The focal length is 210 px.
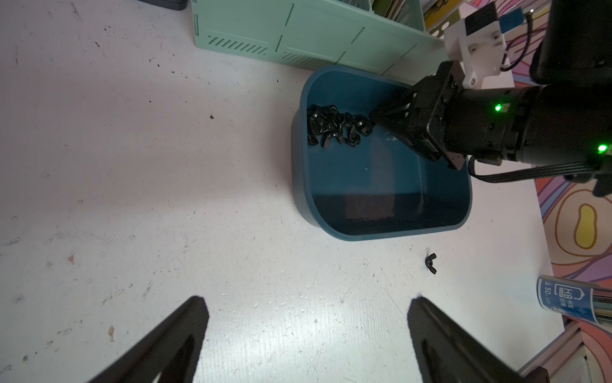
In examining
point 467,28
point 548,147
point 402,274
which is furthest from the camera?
point 402,274

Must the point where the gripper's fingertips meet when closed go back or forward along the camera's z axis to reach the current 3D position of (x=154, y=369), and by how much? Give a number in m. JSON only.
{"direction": "back", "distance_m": 0.030}

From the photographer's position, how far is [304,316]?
236 mm

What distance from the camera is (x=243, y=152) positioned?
231 millimetres

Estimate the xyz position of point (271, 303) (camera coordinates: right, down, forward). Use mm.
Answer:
(-38, 113, 223)

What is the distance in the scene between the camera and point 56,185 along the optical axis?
16.8cm

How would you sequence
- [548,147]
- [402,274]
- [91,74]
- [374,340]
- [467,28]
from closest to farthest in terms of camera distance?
[548,147] < [91,74] < [467,28] < [374,340] < [402,274]

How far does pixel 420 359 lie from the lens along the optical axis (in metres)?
0.09

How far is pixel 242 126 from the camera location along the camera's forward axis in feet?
0.77

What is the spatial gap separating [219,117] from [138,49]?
90 millimetres

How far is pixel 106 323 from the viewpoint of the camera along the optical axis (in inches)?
6.69

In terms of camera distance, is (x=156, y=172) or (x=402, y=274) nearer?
(x=156, y=172)

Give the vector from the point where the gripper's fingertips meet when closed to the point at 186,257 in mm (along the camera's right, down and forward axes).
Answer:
(-112, 9, 102)

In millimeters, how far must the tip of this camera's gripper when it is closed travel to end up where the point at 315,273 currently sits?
158

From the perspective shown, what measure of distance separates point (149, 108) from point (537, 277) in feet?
2.39

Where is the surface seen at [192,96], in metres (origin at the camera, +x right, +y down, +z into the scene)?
(-0.117, -0.087, 0.217)

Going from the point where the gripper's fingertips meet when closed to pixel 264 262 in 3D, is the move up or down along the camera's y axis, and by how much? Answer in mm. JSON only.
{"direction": "down", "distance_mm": 22}

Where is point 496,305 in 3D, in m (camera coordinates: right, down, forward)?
(0.338, 0.196, 0.380)

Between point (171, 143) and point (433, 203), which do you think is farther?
point (433, 203)

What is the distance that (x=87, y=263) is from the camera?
0.556ft

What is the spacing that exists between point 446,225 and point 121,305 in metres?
0.34

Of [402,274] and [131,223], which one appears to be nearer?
[131,223]

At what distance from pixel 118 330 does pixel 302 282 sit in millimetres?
163

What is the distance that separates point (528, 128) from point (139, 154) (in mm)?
328

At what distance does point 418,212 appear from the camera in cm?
32.4

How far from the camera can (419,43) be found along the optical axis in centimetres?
25.5

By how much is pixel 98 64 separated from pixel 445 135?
1.080 feet
